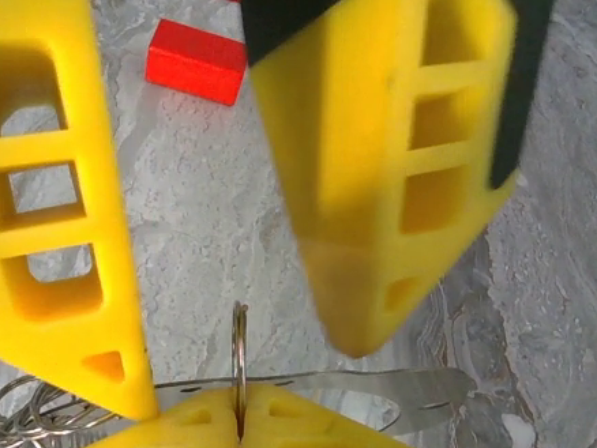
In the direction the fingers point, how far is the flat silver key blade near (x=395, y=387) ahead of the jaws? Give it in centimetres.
13.9 cm ahead.
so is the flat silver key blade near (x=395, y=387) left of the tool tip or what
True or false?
False
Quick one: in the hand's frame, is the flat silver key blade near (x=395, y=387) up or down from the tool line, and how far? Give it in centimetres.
Move the gripper 12.6 cm down.
